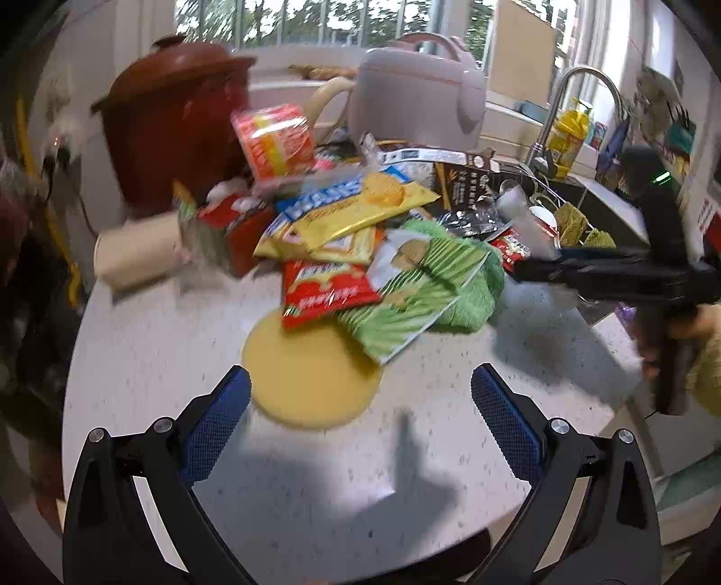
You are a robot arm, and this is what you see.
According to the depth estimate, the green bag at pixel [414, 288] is 17.0 centimeters from the camera.
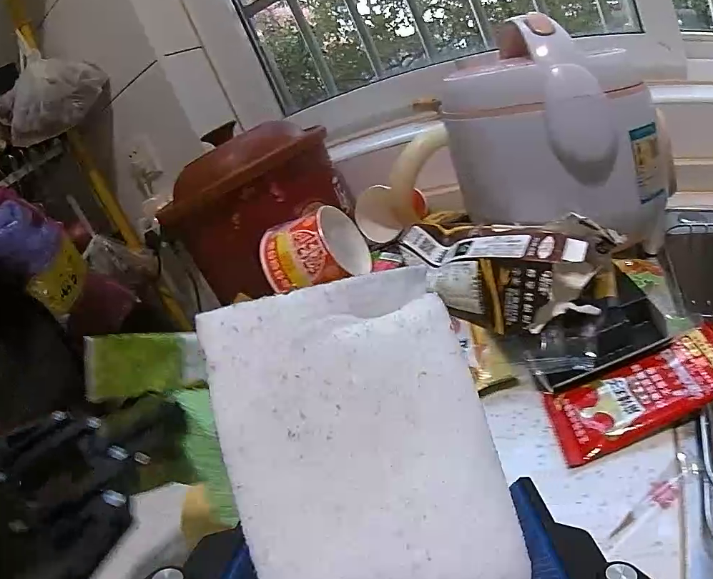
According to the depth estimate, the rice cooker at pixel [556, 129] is 28.7 centimeters from the camera.
